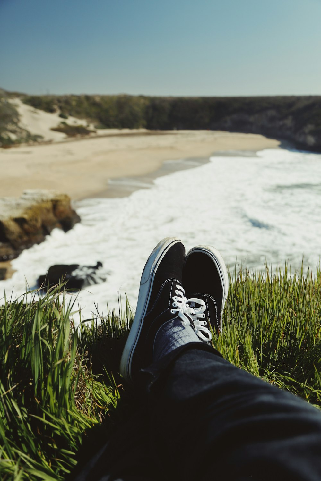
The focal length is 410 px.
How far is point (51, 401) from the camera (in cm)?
46.9
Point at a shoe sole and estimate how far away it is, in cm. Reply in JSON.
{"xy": [144, 303], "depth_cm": 73.3}
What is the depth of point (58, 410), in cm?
47.4
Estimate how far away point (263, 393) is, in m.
0.43
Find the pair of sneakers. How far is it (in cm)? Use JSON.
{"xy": [173, 299], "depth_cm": 73.2}
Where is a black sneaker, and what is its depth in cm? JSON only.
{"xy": [155, 304], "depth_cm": 73.0}
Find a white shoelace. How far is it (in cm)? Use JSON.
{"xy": [191, 312], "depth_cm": 70.6}
